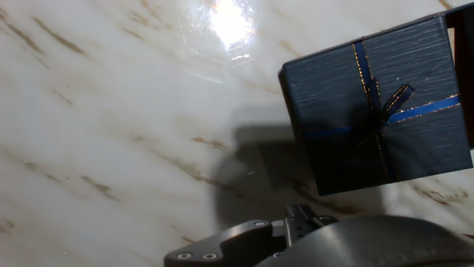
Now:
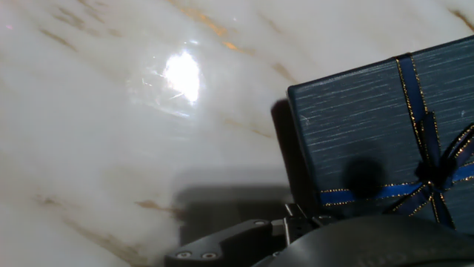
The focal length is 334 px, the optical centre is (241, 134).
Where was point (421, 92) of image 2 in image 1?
[369, 65]
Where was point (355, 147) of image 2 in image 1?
[326, 102]
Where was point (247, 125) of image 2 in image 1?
[262, 86]
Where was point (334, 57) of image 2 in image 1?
[325, 32]
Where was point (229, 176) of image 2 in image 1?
[251, 120]
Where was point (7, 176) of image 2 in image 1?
[113, 123]
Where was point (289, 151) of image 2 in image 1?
[292, 103]
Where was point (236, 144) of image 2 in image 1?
[255, 99]
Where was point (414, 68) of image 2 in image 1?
[364, 50]
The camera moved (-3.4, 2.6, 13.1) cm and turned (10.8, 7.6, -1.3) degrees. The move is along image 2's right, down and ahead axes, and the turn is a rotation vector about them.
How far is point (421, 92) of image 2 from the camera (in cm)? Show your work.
In image 1: (369, 65)
Lens distortion: small
Without the rotation = (369, 65) rotated by (-10.8, -7.6, 1.3) degrees = (319, 133)
Parallax in x = 319 - 421 = -102 px
Pixels from centre = 319 - 241 = 78 px
Depth = (focal length * move right - pixels from centre * move ahead) / parallax = (334 * (-3.4) - 78 * 13.1) / (-102) = (-1135.6 - 1021.8) / (-102) = -2157.4 / (-102) = 21.2 cm
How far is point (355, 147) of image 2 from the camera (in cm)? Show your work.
In image 1: (326, 102)
Lens distortion: small
Without the rotation = (326, 102) rotated by (-10.8, -7.6, 1.3) degrees = (280, 167)
Parallax in x = 280 - 355 = -75 px
Pixels from centre = 280 - 241 = 39 px
Depth = (focal length * move right - pixels from centre * move ahead) / parallax = (334 * (-3.4) - 39 * 13.1) / (-75) = (-1135.6 - 510.9) / (-75) = -1646.5 / (-75) = 22.0 cm
